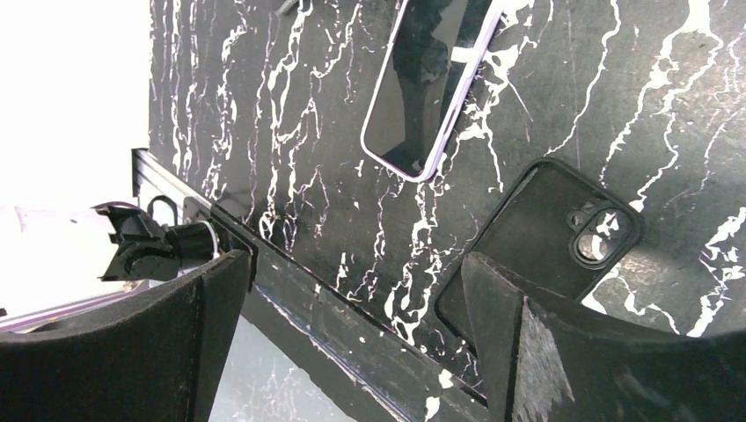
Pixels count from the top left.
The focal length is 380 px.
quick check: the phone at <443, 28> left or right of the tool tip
right
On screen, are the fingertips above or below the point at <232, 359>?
above
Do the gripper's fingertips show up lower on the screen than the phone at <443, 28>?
yes
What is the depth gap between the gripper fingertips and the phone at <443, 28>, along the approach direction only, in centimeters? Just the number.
18.8
